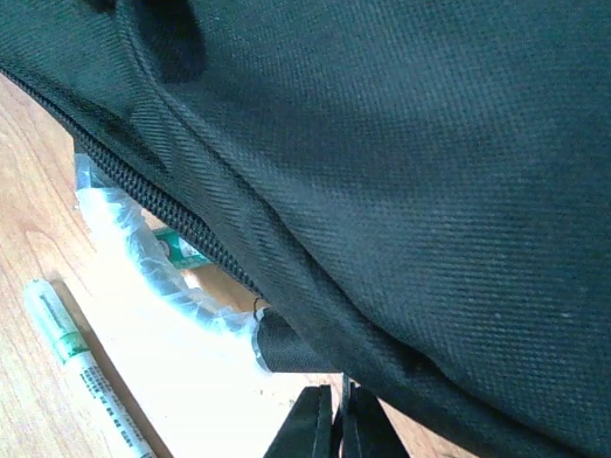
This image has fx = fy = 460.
Pixel (398, 7) lies at roughly 7.4 cm from the camera.
From the camera's viewpoint, the closer of pixel (349, 59) and pixel (26, 206) is pixel (349, 59).
Relative to the camera, pixel (571, 82) sits at a depth of 6.5 cm.
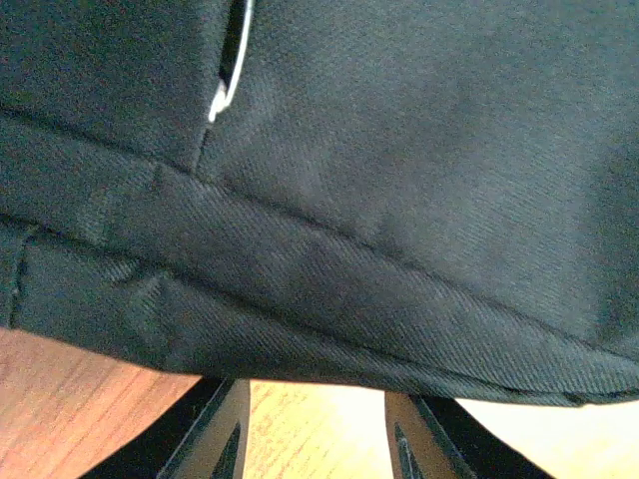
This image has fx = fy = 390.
Pixel (118, 376) lies at roughly 13.2 cm from the camera.
From the camera's viewpoint, the closer of pixel (381, 407) and pixel (392, 416) is pixel (392, 416).
Relative to the camera, pixel (49, 430) sits at a depth of 12.9 cm.
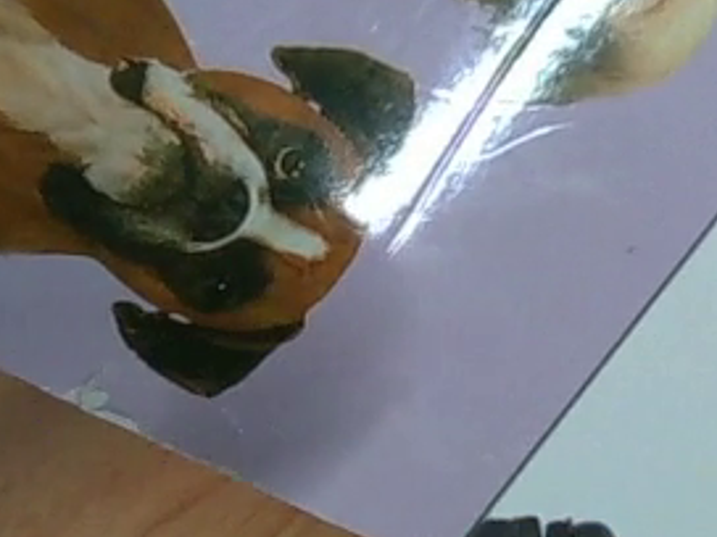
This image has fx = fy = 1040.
Pixel (238, 335) lies at roughly 10.8 cm from the camera.
Relative to the camera, pixel (612, 27) sits at a depth of 10.4 cm.
